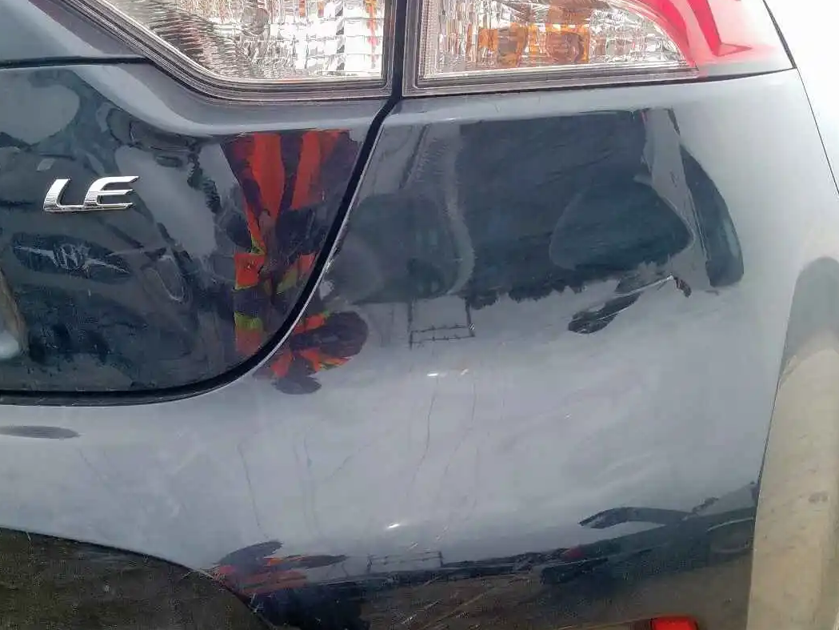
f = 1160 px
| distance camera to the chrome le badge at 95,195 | 35.5 inches |
